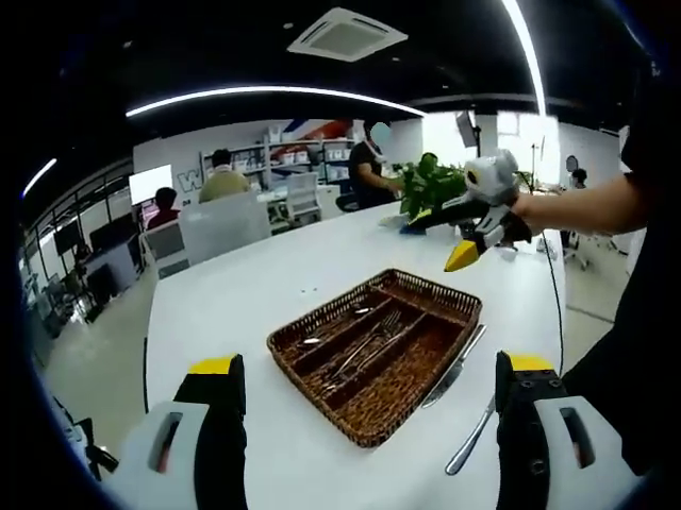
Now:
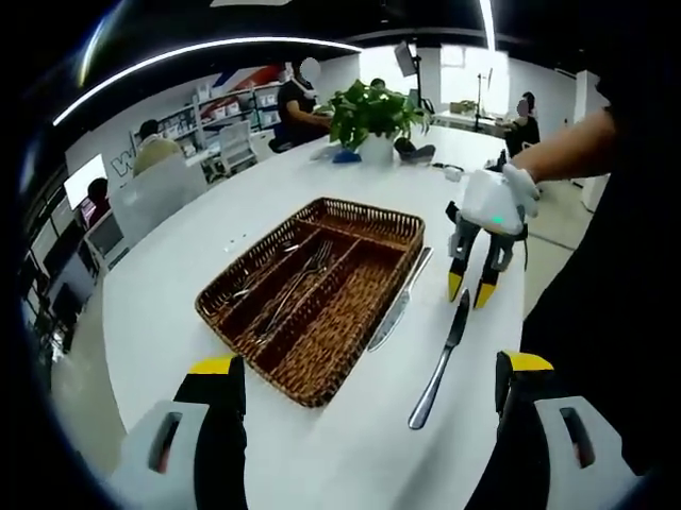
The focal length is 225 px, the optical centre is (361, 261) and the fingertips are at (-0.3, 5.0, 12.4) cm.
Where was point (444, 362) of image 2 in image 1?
[484, 422]
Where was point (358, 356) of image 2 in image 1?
[413, 410]
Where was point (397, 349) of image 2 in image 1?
[446, 408]
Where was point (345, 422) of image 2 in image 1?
[394, 463]
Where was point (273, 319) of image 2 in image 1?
[341, 369]
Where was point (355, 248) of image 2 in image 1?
[422, 320]
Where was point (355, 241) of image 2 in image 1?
[422, 314]
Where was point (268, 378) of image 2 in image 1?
[334, 417]
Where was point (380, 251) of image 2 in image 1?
[442, 324]
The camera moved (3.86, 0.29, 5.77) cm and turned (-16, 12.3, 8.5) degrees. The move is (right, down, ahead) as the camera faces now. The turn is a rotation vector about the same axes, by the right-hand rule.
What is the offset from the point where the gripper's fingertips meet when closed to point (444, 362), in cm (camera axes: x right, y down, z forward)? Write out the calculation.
Match in image 1: (484, 422)
Lens distortion: too large to triangulate
Depth by eye ≈ 24.7 cm
Right of the camera ≈ 10.3 cm
Down from the camera ≈ 12.6 cm
Offset = (right, down, depth) - fingertips = (10.3, 12.6, 24.7) - (-0.3, 5.0, 12.4) = (10.6, 7.6, 12.3) cm
Between the fingers? no
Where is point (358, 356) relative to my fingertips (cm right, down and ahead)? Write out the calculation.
Match in image 1: (413, 410)
Lens distortion: too large to triangulate
Depth by eye ≈ 25.9 cm
Right of the camera ≈ -0.4 cm
Down from the camera ≈ 11.6 cm
Offset = (right, down, depth) - fingertips = (-0.4, 11.6, 25.9) - (-0.3, 5.0, 12.4) = (-0.1, 6.6, 13.5) cm
Between the fingers? no
